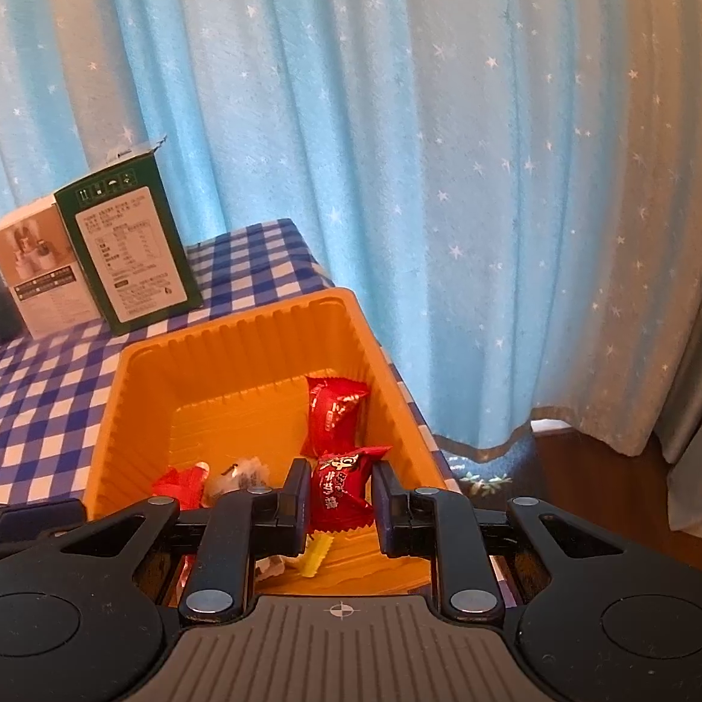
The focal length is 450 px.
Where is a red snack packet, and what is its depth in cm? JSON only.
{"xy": [340, 508], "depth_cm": 12.8}
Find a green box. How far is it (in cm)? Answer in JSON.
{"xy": [116, 213], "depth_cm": 43.9}
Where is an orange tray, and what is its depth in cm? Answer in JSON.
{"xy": [216, 393], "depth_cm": 39.7}
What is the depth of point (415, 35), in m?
0.567
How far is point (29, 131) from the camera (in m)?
0.643
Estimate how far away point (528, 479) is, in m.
1.106
